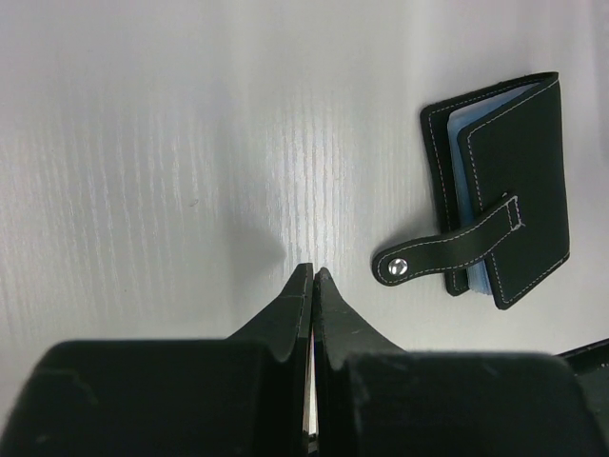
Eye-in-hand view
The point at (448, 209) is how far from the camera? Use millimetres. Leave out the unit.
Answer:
185
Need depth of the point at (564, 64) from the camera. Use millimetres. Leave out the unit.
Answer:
205
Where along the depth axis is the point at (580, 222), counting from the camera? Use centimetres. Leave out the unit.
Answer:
24.2
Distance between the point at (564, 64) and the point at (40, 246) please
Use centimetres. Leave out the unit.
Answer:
26.8
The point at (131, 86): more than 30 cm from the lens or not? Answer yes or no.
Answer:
No
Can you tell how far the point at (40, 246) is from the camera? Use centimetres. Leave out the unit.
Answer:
12.8
